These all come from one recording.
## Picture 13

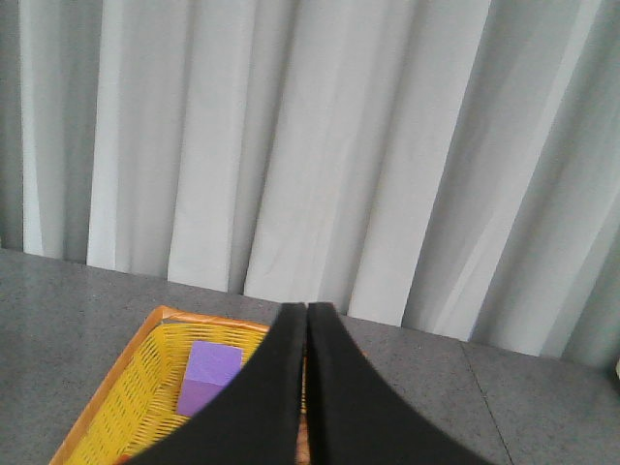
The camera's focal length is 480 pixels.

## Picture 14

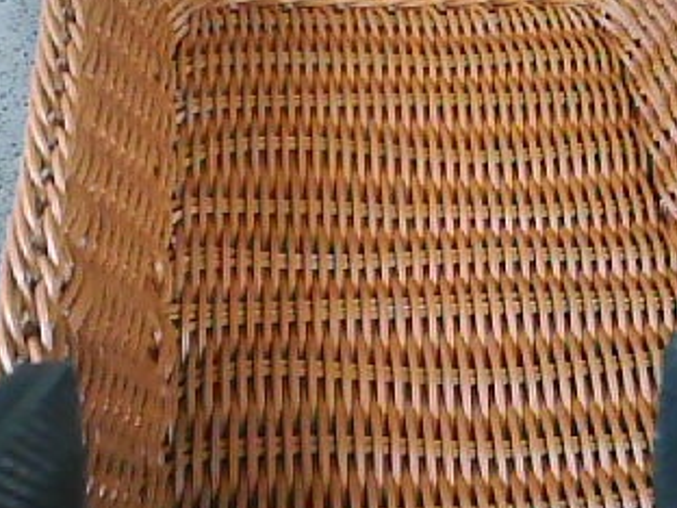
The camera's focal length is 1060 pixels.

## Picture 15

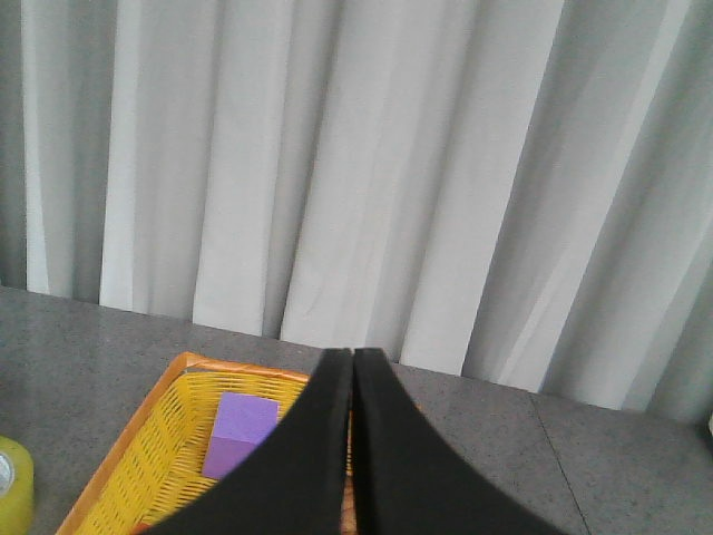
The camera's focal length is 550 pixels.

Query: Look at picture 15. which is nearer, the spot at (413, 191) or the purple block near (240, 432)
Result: The purple block near (240, 432).
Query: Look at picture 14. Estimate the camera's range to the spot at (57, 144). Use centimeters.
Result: The spot at (57, 144) sits about 30.9 centimeters away.
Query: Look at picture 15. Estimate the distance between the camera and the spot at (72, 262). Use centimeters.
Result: 82.2 centimeters.
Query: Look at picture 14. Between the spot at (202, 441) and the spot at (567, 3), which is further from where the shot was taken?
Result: The spot at (567, 3) is the farther one.
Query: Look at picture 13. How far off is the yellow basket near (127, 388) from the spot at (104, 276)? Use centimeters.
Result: About 31.8 centimeters.
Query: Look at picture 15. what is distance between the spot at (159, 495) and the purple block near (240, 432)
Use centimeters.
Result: roughly 9.0 centimeters
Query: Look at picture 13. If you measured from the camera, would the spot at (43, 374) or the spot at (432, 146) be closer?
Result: The spot at (43, 374) is in front.
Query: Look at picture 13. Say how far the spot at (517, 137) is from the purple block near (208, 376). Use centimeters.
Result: Somewhere around 52.6 centimeters.
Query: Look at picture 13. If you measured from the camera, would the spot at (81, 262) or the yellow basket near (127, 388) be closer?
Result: It's the yellow basket near (127, 388).
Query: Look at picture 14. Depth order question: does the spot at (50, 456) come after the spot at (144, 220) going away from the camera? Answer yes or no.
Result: no
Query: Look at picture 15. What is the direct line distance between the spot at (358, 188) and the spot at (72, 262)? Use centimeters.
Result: 44.7 centimeters
